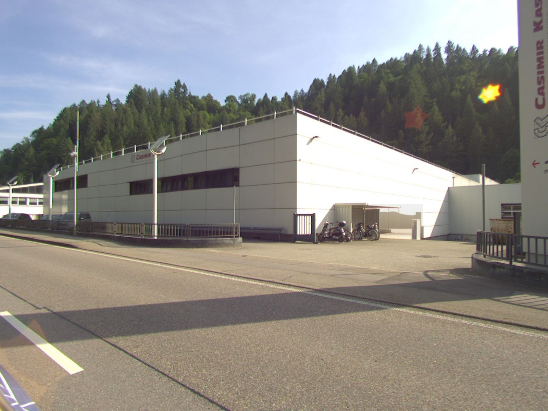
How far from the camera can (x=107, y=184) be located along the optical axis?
3479cm

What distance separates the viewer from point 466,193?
42.7 meters

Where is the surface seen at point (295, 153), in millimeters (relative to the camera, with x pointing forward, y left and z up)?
(19354, -1241, 2848)

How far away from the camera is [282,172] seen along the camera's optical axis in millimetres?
19969

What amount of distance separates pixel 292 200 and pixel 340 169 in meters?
5.38

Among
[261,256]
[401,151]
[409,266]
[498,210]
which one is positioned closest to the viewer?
[409,266]

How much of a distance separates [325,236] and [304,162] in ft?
14.1

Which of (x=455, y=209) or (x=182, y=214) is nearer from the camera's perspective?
(x=182, y=214)

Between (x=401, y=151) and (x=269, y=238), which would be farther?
(x=401, y=151)

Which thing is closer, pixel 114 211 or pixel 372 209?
pixel 372 209

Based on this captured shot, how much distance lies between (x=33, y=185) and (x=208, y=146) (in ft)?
163

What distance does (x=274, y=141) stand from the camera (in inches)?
804

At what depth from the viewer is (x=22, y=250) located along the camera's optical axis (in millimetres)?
13575

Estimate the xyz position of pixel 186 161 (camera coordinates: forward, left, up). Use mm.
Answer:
(25670, 6604, 3212)

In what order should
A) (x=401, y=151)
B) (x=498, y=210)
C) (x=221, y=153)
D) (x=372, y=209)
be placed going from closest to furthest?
1. (x=221, y=153)
2. (x=372, y=209)
3. (x=401, y=151)
4. (x=498, y=210)

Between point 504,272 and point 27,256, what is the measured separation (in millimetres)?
13769

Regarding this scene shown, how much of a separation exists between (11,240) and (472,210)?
45.4 m

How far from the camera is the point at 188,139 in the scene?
25.6 m

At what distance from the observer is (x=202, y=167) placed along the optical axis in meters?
24.3

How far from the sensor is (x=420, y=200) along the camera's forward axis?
3562 centimetres

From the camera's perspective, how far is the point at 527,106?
727cm

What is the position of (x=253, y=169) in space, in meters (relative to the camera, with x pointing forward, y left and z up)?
(21.48, 1.27, 2.23)

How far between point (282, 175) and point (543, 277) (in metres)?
14.9
